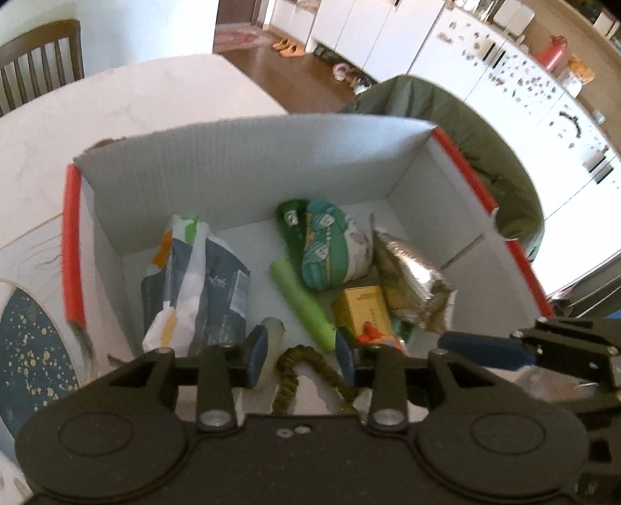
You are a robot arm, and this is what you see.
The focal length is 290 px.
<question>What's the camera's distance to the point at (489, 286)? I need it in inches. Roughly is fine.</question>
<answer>9</answer>
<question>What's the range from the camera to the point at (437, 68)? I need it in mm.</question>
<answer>1387</answer>
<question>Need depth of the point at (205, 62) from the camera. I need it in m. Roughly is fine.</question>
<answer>0.38</answer>
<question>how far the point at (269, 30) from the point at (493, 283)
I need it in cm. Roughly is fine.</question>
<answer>302</answer>
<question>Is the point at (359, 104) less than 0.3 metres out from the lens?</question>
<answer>No</answer>
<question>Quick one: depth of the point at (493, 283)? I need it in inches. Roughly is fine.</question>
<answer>8</answer>
